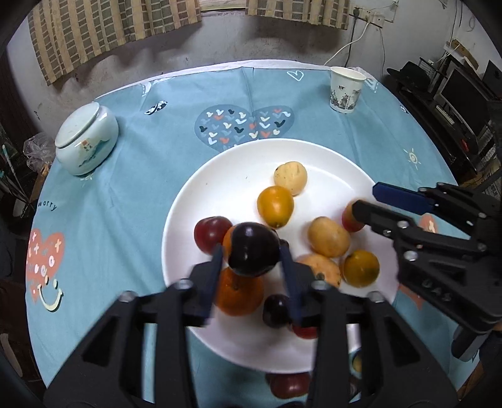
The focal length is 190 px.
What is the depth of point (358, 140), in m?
0.283
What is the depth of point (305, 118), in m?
0.304
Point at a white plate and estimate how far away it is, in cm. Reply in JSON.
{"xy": [176, 226], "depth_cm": 18.1}
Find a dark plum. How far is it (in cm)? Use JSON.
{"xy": [251, 240], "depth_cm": 10.8}
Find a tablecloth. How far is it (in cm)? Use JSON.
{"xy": [125, 188], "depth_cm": 23.0}
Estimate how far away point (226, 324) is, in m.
0.151
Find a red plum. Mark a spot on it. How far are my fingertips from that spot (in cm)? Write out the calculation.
Where the fingertips would meet: pixel (250, 249), depth ≈ 13.1 cm
Red plum: pixel (211, 234), depth ≈ 16.5 cm
Ahead = object depth - fingertip depth = 16.5 - 13.1 = 3.4 cm
Right of the fingertips ≈ -3.5 cm
Down from the fingertips ≈ -0.4 cm
Total distance = √(ahead² + right² + down²) = √(3.4² + (-3.5)² + (-0.4)²) = 4.9 cm
